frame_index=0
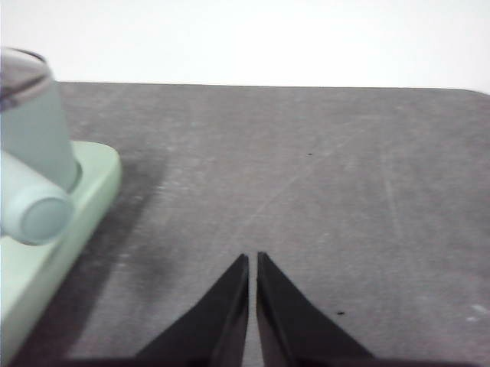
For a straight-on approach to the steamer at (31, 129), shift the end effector 0.15 m to the left and 0.02 m up.
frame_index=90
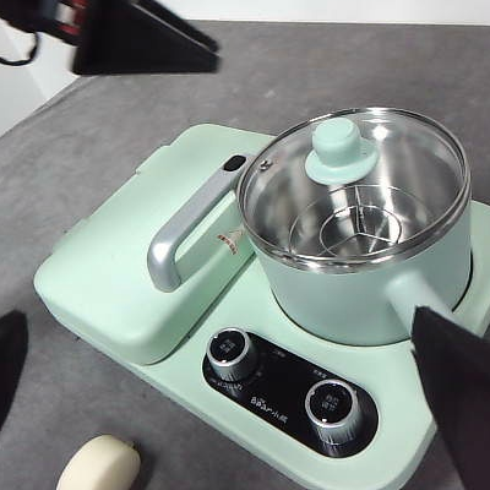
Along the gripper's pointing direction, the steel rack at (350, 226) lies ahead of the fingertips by 0.27 m.
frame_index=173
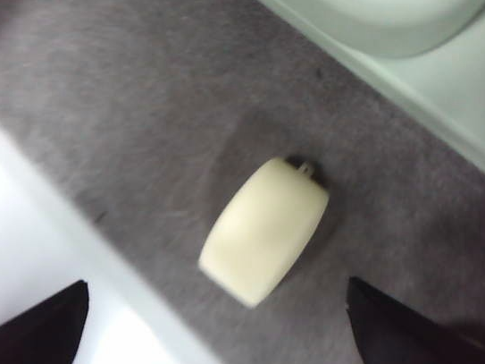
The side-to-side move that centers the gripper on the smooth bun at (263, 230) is 0.02 m to the right.
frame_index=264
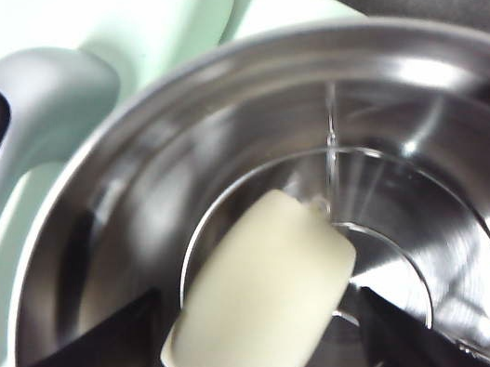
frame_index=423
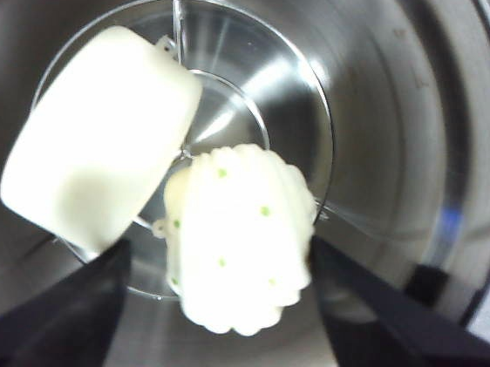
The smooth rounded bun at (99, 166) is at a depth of 0.10 m.
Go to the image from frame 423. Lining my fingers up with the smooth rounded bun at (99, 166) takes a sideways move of 0.03 m to the left.
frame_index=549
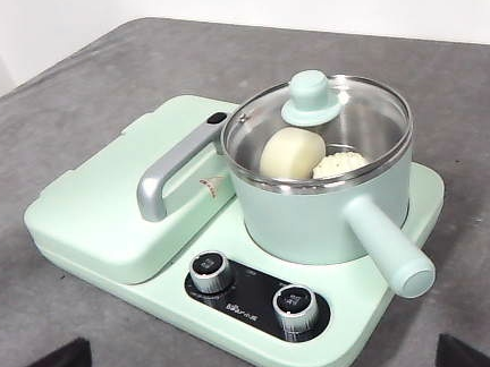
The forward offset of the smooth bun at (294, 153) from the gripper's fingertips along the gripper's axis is 0.33 m.
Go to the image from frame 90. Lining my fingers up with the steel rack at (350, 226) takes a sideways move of 0.10 m to the right.
